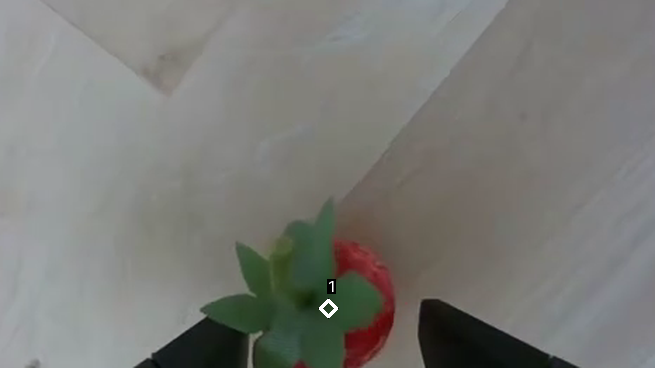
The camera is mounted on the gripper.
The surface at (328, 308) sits 0.5 inches from the gripper's fingertips.
